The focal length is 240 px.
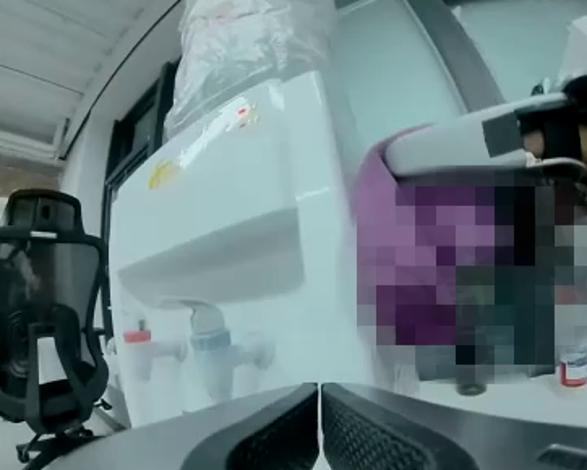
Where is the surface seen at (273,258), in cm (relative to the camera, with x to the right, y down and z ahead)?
(-1.5, 1.7, 17.6)

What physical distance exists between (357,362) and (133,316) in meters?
0.196

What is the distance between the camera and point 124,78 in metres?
1.752

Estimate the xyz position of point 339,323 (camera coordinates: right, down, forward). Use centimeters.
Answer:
(2.3, 4.4, 11.5)

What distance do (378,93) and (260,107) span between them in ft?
2.903

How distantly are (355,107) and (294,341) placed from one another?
949mm

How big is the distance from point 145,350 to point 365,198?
217 millimetres

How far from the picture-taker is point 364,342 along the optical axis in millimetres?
109

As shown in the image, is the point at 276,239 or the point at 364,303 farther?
the point at 276,239

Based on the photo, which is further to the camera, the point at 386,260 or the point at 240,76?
the point at 240,76

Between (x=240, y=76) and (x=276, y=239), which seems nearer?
(x=276, y=239)

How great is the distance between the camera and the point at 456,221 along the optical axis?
119 mm

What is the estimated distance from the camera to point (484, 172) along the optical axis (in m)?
0.100

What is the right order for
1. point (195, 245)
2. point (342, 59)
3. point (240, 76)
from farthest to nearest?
point (342, 59)
point (240, 76)
point (195, 245)

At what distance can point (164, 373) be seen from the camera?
0.755 ft

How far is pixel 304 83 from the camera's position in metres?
0.150

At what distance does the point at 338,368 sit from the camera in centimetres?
11.0

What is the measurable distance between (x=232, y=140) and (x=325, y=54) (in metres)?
0.262

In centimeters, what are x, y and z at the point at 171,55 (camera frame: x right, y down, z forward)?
(-97.0, -142.3, 165.0)

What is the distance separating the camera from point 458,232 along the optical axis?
119 mm

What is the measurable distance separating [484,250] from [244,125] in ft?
0.558

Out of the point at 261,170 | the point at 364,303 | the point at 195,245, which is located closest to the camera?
the point at 364,303

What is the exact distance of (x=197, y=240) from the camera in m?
0.172
